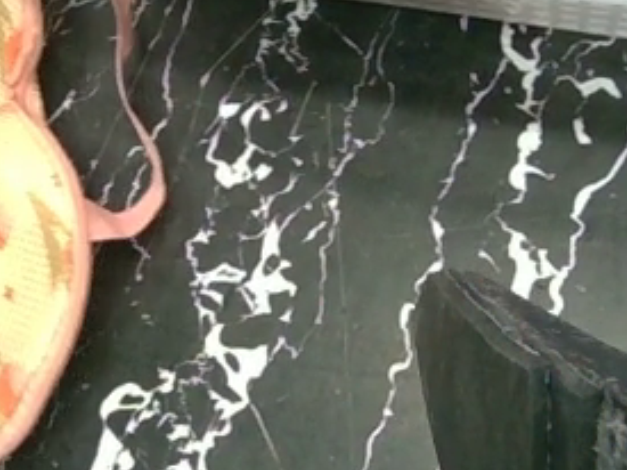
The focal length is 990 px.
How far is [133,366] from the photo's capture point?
1.351ft

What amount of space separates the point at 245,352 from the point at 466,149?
122 millimetres

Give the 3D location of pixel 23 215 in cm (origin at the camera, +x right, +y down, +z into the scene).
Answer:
(-11.6, -0.8, 38.6)

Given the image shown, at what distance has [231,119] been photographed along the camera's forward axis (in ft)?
1.425

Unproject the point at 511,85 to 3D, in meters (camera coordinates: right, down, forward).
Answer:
(0.080, -0.062, 0.416)

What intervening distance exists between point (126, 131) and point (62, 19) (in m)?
0.072

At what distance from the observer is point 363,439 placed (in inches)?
15.28

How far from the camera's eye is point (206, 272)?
1.368ft

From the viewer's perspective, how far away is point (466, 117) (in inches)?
16.36

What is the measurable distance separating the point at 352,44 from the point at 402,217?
3.23 inches

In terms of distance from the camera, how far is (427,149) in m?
0.415

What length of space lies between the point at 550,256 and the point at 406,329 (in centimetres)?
6.1

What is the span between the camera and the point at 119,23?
453 mm

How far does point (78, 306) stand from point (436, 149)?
158 millimetres

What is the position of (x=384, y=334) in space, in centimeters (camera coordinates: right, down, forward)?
(2.6, 3.8, 39.7)

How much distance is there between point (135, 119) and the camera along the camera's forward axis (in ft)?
1.447

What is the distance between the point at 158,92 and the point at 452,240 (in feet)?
0.484

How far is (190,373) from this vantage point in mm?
406
